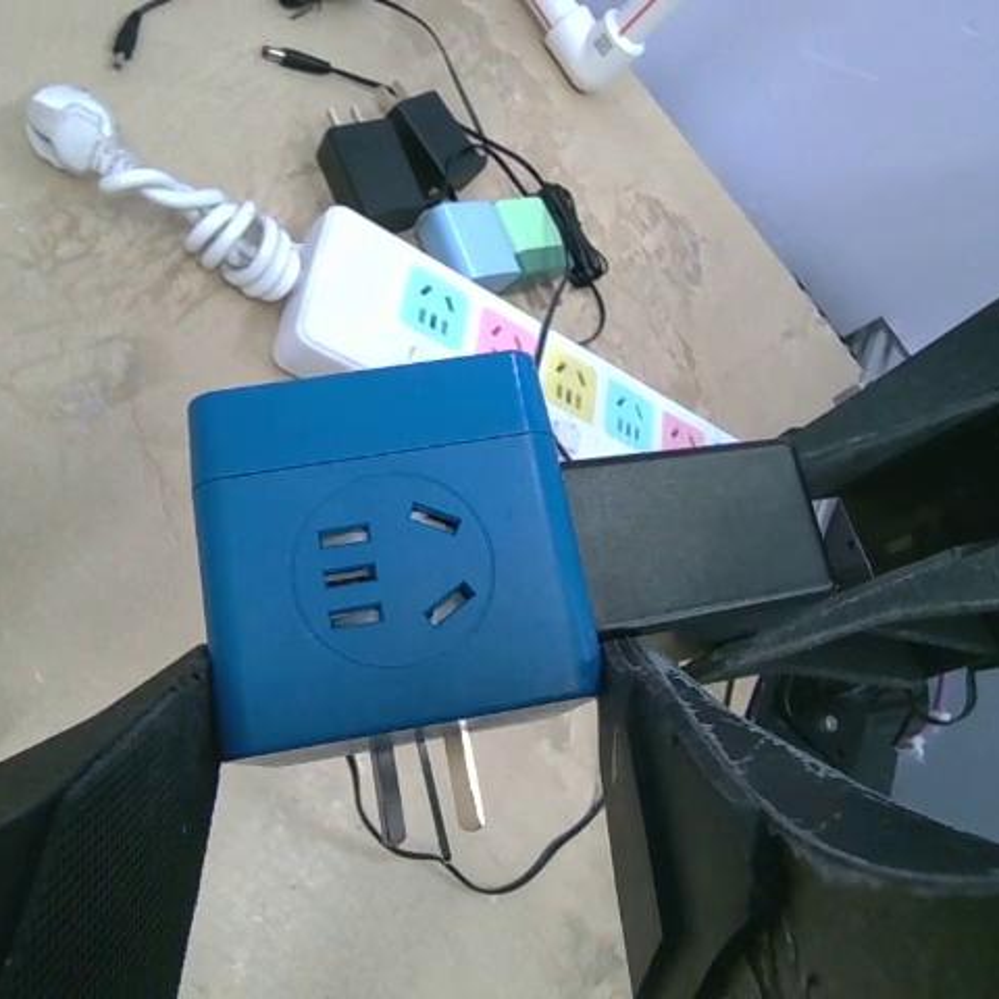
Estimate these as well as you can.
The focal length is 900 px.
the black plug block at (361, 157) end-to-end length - 0.057 m.
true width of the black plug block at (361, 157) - 0.040 m.
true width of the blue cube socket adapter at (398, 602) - 0.058 m.
